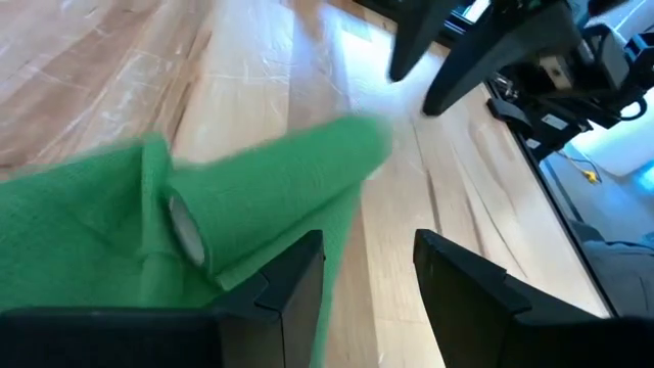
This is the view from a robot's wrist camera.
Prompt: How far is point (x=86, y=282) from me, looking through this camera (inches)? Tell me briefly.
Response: Point (x=86, y=282) appears at a camera distance of 4.0 in.

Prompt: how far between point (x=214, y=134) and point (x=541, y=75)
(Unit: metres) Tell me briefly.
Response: The segment joining point (x=214, y=134) and point (x=541, y=75) has a length of 0.209 m.

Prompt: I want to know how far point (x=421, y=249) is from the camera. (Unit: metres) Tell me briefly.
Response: Point (x=421, y=249) sits 0.095 m from the camera.

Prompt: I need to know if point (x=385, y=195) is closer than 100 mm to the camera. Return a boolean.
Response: false

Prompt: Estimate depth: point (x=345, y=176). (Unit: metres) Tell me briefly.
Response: Point (x=345, y=176) has a depth from the camera of 0.154 m.

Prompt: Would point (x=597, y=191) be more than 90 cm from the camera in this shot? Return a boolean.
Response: true

